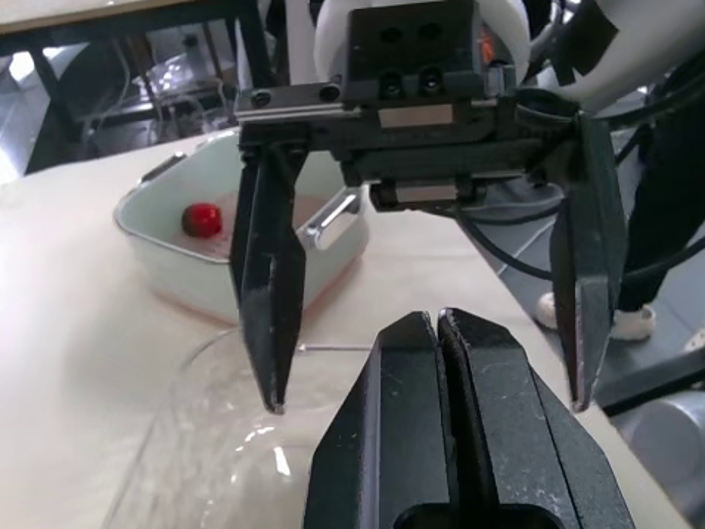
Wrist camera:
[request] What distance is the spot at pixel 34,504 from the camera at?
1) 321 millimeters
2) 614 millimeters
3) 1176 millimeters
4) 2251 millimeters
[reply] 1
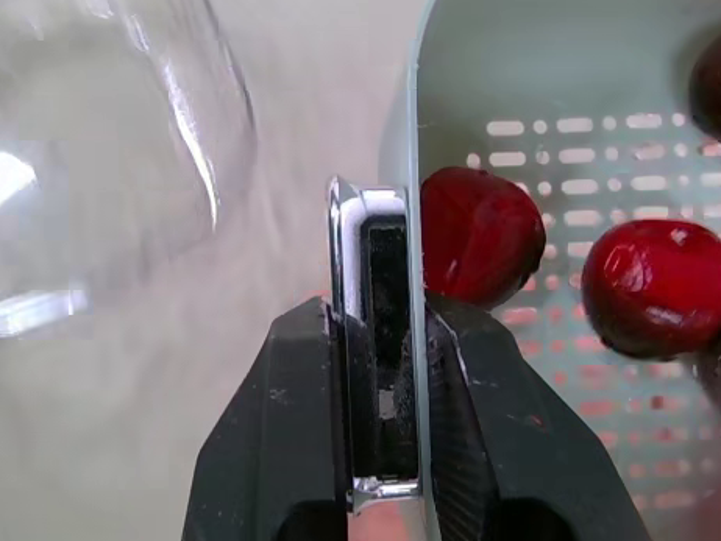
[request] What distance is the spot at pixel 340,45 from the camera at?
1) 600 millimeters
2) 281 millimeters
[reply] 2
